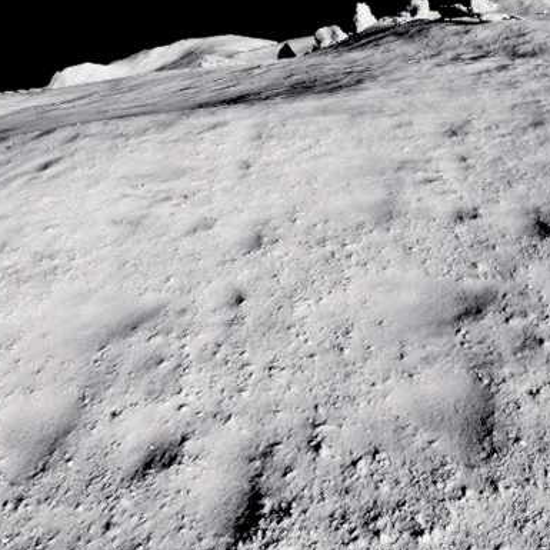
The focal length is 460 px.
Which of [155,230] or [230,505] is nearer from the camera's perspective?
[230,505]

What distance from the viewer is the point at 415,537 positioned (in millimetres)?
3359

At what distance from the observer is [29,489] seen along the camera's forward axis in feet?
12.8

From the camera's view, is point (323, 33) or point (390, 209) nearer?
point (390, 209)

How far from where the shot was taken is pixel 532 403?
4.35 meters

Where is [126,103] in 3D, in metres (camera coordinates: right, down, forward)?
(-7.08, -7.96, 22.12)

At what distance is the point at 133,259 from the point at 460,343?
4595 mm

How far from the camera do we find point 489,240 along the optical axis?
6.85m

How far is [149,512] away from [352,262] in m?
4.16

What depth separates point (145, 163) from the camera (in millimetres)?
9375

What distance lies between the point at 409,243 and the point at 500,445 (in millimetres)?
3393

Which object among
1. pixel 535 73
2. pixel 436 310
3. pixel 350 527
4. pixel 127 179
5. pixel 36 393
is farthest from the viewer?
pixel 535 73

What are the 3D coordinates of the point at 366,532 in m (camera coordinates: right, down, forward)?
(0.71, 2.00, 3.41)

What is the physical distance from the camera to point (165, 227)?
755cm

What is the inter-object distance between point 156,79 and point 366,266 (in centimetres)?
2776

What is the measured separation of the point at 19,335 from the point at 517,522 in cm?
562

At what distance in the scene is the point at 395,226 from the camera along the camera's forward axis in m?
7.21

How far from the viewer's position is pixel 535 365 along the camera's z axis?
15.6ft

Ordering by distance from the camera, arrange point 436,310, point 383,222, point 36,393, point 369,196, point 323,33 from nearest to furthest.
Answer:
point 36,393 → point 436,310 → point 383,222 → point 369,196 → point 323,33

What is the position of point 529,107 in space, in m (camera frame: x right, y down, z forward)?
(6.16, -3.99, 12.33)

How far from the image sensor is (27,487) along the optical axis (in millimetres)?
3904

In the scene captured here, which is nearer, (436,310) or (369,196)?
(436,310)

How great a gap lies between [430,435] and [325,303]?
2.13 metres
